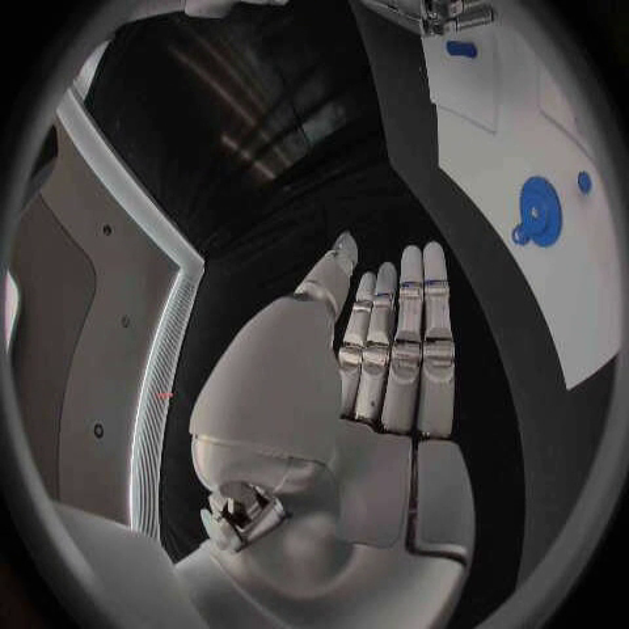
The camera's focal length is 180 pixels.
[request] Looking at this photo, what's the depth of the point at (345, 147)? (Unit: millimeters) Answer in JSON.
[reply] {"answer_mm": 824}
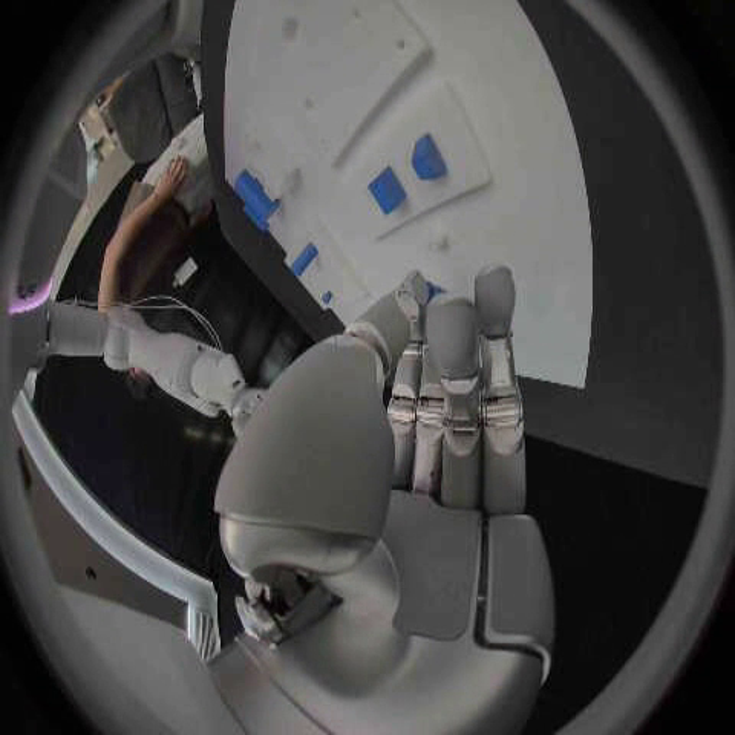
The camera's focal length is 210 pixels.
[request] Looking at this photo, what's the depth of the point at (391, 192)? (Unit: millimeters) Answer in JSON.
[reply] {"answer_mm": 118}
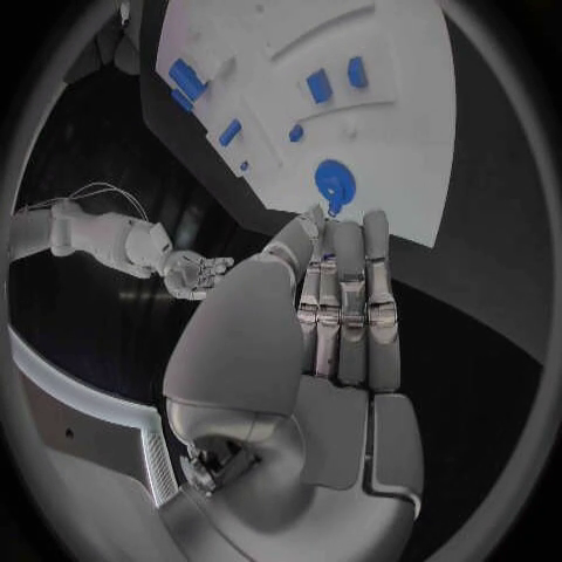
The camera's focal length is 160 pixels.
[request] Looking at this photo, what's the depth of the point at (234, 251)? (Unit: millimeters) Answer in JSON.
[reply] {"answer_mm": 1084}
